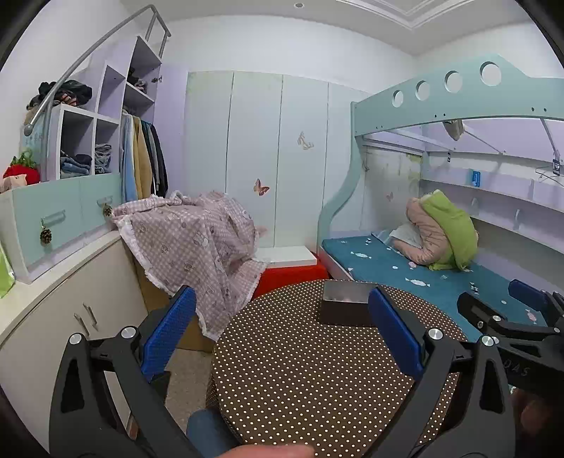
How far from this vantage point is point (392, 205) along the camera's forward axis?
1.917 meters

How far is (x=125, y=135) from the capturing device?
88.3 cm

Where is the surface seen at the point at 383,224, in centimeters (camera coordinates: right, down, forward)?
(98.4, -1.9, 194.8)

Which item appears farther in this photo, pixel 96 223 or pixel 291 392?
pixel 96 223

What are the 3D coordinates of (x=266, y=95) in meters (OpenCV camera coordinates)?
(-0.125, -1.034, 1.480)

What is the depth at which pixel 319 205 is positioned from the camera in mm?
1793

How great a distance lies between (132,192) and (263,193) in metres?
0.990

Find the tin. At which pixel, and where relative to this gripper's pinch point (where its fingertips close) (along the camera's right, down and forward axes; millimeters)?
(344, 313), offset (135, 152, 301)

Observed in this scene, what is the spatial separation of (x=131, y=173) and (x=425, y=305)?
139.5cm

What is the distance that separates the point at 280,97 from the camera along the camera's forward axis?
1503 mm

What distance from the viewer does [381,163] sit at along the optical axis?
1788mm

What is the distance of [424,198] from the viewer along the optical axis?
1392 millimetres

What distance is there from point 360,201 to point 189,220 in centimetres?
147.4

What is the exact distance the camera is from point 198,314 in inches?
38.14

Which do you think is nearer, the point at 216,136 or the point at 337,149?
the point at 216,136

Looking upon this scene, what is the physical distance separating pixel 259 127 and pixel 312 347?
155.7 centimetres

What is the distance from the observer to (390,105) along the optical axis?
111.9 centimetres
